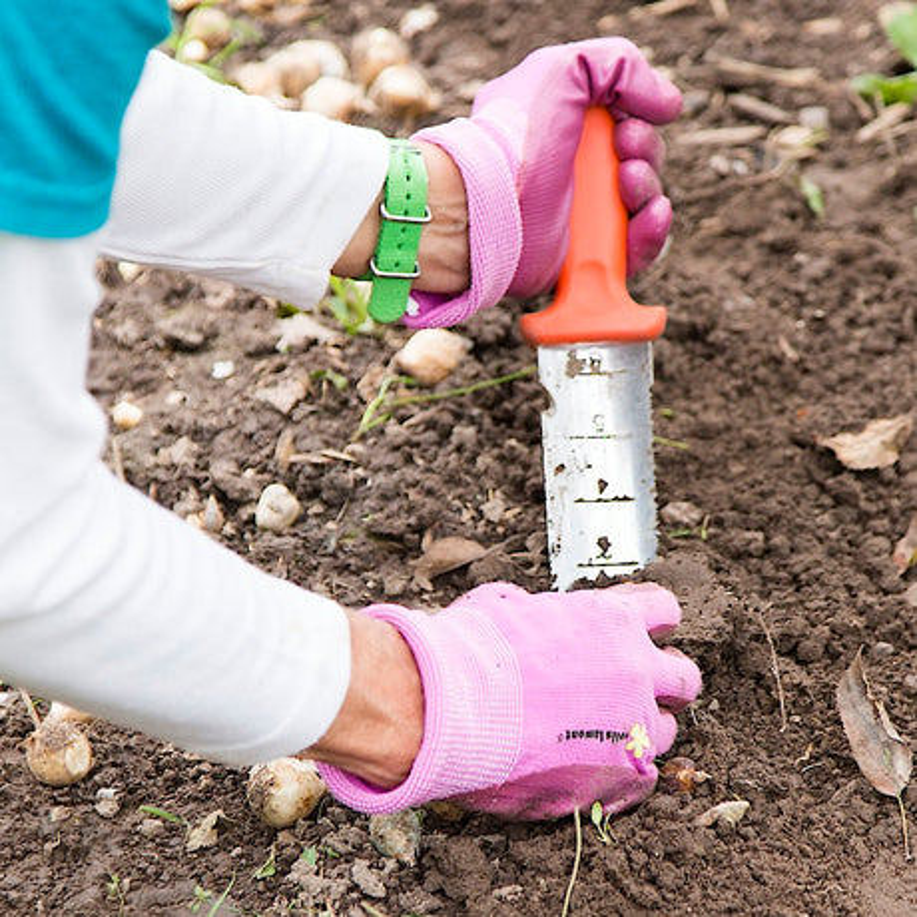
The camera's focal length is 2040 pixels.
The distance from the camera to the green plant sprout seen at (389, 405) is 94.2 cm.
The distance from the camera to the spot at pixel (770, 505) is 89.0 cm.
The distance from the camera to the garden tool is 85.5 cm.
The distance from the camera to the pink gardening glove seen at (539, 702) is 74.0 cm.
